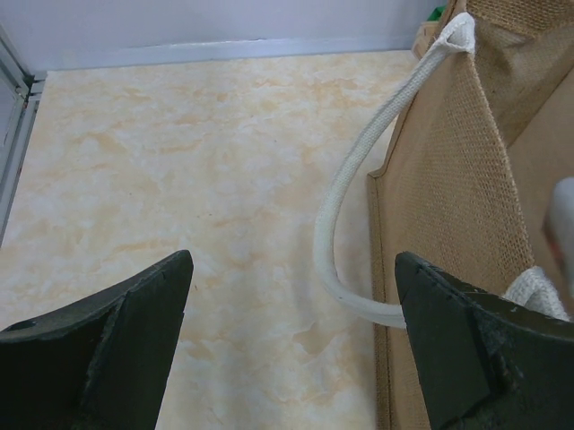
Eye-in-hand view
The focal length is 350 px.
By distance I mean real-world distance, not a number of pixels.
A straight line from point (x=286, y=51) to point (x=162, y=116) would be 24.4 cm long.
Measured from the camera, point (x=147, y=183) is 43.8 cm away.
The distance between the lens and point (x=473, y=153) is 15.9 cm.
